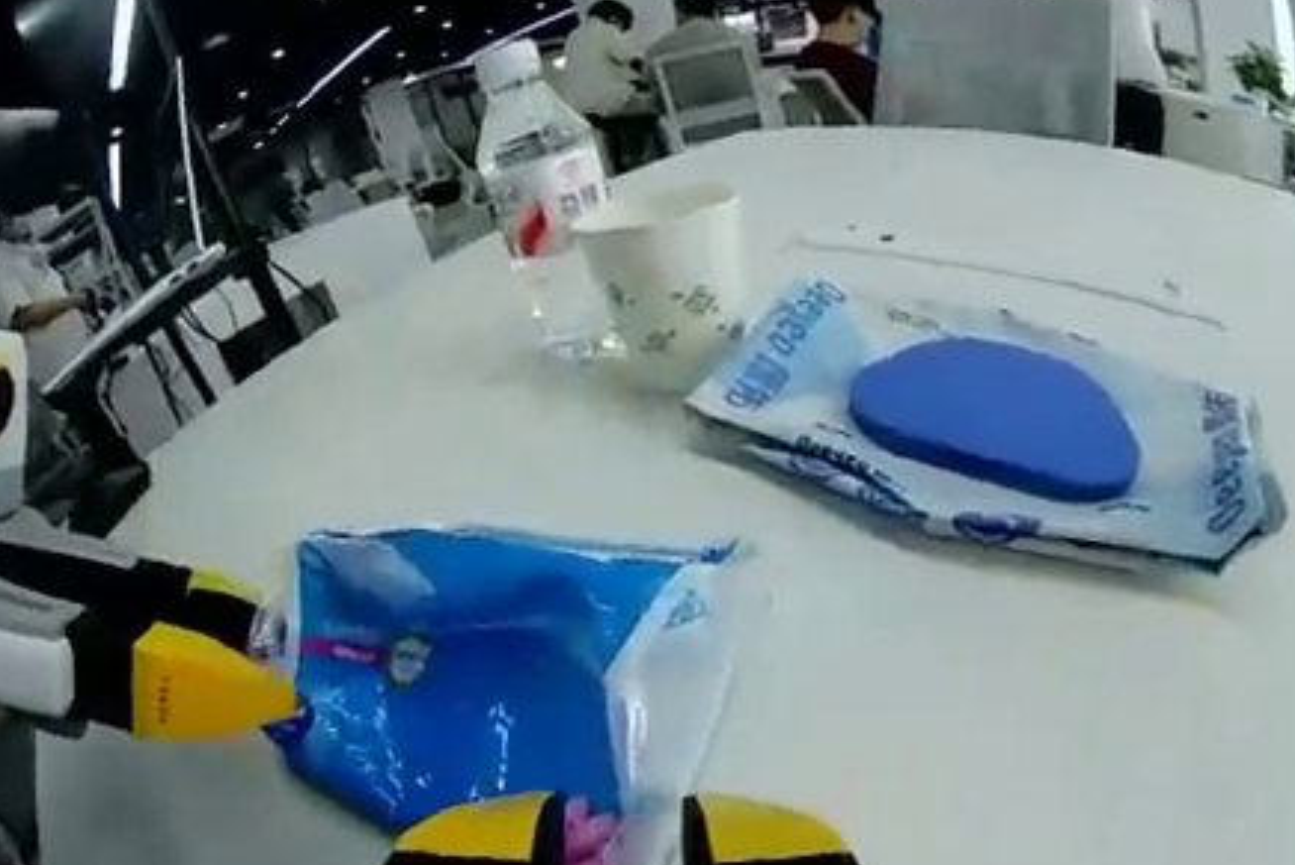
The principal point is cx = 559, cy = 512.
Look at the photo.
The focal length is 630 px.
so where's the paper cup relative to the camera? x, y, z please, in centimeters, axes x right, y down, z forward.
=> (2.3, -10.7, 23.7)
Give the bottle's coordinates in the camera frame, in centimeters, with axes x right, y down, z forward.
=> (-3.4, -18.1, 27.6)
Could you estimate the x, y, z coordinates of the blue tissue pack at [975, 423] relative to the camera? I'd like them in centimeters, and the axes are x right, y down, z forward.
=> (12.9, -3.3, 19.2)
